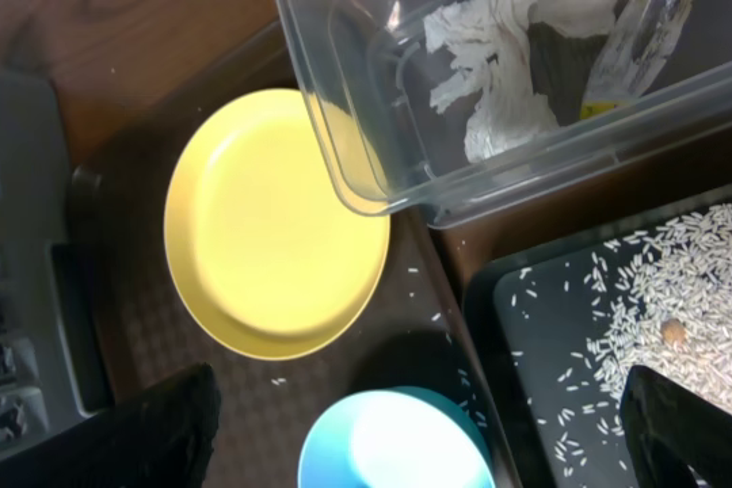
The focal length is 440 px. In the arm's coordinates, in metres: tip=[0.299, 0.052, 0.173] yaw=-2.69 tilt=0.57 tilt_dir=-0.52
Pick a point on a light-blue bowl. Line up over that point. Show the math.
Light-blue bowl: pixel (393, 439)
Going straight down, the gripper lands at: (516, 310)
Offset right in the image ≈ -0.079 m
Offset up in the image ≈ -0.088 m
Image right, in the arm's axes = (cos(yaw), sin(yaw)) = (cos(-2.69), sin(-2.69)) = (-0.900, -0.436)
Image up, in the arm's axes = (-sin(yaw), cos(yaw)) = (0.436, -0.900)
Move = offset right × image right + offset up × image up = -0.079 × (-0.900, -0.436) + (-0.088) × (0.436, -0.900) = (0.033, 0.114) m
Goal = tip + move = (0.299, 0.052) + (0.033, 0.114) = (0.332, 0.166) m
Length of the move = √(0.033² + 0.114²) = 0.119 m
Already lined up (within 0.02 m)? 0.119 ≥ 0.02, so no
